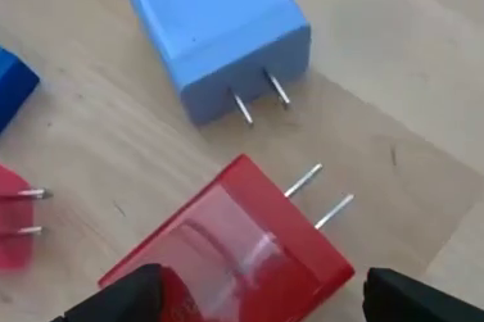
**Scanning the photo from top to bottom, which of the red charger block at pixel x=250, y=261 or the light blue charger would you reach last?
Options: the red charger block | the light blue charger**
the red charger block

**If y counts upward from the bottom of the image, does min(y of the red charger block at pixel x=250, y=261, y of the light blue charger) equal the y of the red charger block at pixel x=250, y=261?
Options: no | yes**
yes

